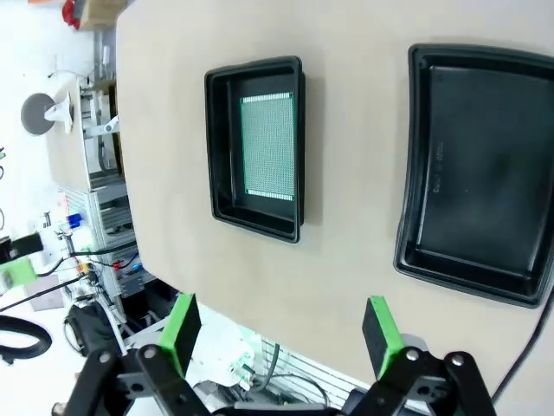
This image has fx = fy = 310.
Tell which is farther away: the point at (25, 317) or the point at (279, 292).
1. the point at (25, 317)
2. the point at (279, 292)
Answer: 1. the point at (25, 317)
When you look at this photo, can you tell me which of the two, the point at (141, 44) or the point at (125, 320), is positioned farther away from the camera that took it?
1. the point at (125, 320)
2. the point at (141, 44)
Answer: 1. the point at (125, 320)
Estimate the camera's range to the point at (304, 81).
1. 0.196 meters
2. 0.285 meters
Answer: 2. 0.285 meters
